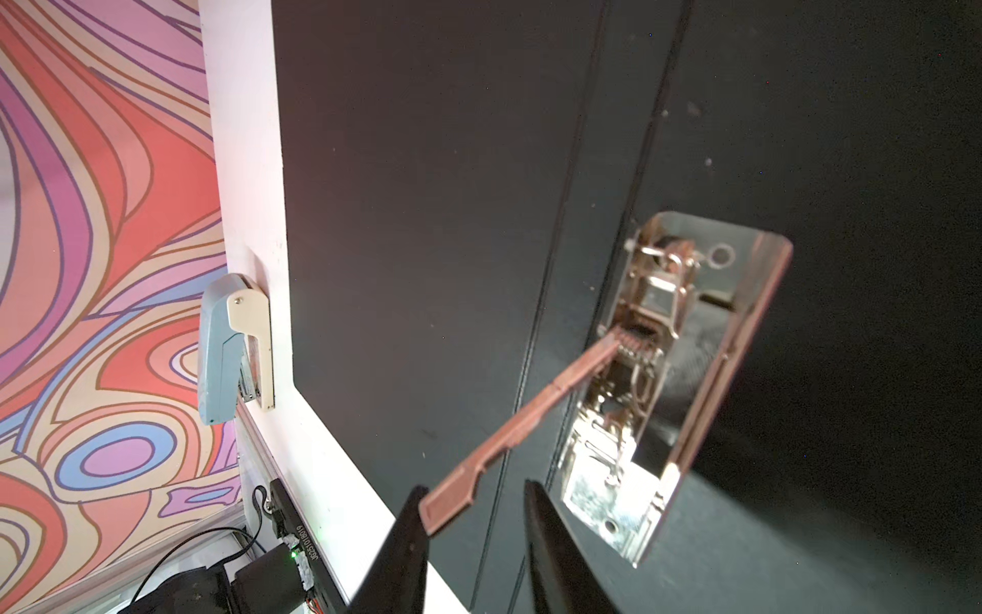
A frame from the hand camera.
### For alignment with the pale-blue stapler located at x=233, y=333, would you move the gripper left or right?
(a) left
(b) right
a

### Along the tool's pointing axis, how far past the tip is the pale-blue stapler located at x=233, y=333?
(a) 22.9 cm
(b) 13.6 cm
a

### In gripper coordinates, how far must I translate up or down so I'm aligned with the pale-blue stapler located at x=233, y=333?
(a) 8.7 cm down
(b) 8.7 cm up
a

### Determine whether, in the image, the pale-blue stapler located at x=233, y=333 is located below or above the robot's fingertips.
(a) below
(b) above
b

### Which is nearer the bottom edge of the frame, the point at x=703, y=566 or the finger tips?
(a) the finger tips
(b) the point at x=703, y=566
b

